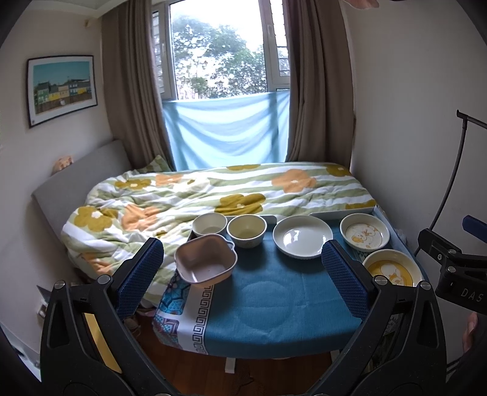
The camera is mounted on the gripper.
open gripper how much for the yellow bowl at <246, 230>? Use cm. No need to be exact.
11
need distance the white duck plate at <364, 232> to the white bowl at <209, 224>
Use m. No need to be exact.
0.51
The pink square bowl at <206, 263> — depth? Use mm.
485
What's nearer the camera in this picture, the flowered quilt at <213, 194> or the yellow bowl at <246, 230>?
yellow bowl
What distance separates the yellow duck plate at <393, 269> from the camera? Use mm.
346
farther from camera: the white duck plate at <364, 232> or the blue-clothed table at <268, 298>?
white duck plate
